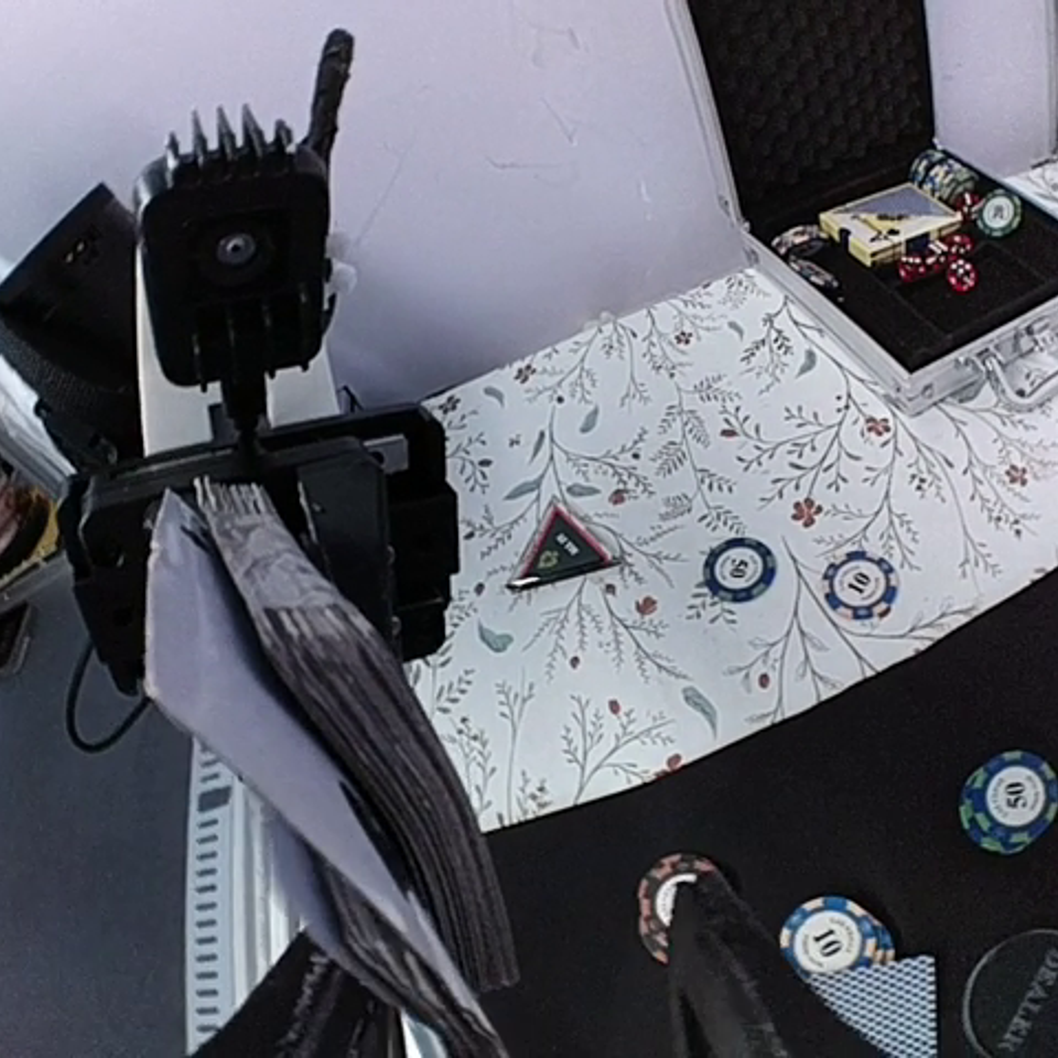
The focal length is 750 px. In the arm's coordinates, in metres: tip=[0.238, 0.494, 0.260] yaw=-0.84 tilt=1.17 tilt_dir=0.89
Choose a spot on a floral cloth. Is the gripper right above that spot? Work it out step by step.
Floral cloth: at (699, 419)
Going straight down, the gripper lands at: (735, 991)
Offset right in the image ≈ 0.032 m, after correcting for the viewing angle (in raw pixels, the point is left of the landing spot)
Offset up in the image ≈ 0.331 m
Image right, in the arm's axes = (cos(yaw), sin(yaw)) = (cos(-0.84), sin(-0.84)) = (0.667, -0.745)
Image up, in the arm's axes = (-sin(yaw), cos(yaw)) = (0.745, 0.667)
Move = offset right * image right + offset up * image up = 0.032 * (0.667, -0.745) + 0.331 * (0.745, 0.667) = (0.268, 0.197) m
Target = tip + move = (0.238, 0.494) + (0.268, 0.197) = (0.506, 0.691) m
Distance to move = sqrt(0.268^2 + 0.197^2) = 0.333 m
Lined up (within 0.02 m)? 0.333 >= 0.02, so no
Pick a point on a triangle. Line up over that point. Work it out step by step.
Triangle: at (563, 552)
Going straight down, the gripper lands at: (735, 991)
Offset right in the image ≈ -0.065 m
Offset up in the image ≈ 0.253 m
Image right, in the arm's axes = (cos(yaw), sin(yaw)) = (cos(-0.84), sin(-0.84)) = (0.667, -0.745)
Image up, in the arm's axes = (-sin(yaw), cos(yaw)) = (0.745, 0.667)
Move = offset right * image right + offset up * image up = -0.065 * (0.667, -0.745) + 0.253 * (0.745, 0.667) = (0.145, 0.217) m
Target = tip + move = (0.238, 0.494) + (0.145, 0.217) = (0.383, 0.711) m
Distance to move = sqrt(0.145^2 + 0.217^2) = 0.261 m
Lined up to begin with (within 0.02 m)? 0.261 >= 0.02, so no
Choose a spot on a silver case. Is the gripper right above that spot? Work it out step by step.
Silver case: at (1037, 331)
Going straight down, the gripper lands at: (735, 991)
Offset right in the image ≈ 0.255 m
Offset up in the image ≈ 0.303 m
Image right, in the arm's axes = (cos(yaw), sin(yaw)) = (cos(-0.84), sin(-0.84)) = (0.667, -0.745)
Image up, in the arm's axes = (-sin(yaw), cos(yaw)) = (0.745, 0.667)
Move = offset right * image right + offset up * image up = 0.255 * (0.667, -0.745) + 0.303 * (0.745, 0.667) = (0.396, 0.012) m
Target = tip + move = (0.238, 0.494) + (0.396, 0.012) = (0.634, 0.506) m
Distance to move = sqrt(0.396^2 + 0.012^2) = 0.396 m
Lined up (within 0.02 m)? 0.396 >= 0.02, so no
